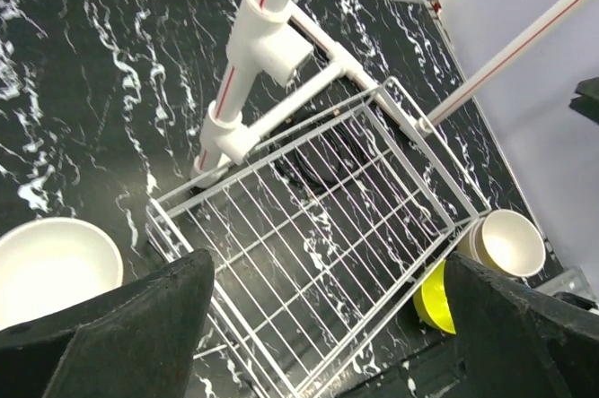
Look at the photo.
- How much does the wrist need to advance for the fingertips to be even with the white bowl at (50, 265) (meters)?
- 0.123 meters ahead.
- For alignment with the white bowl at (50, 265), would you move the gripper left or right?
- Hmm, left.
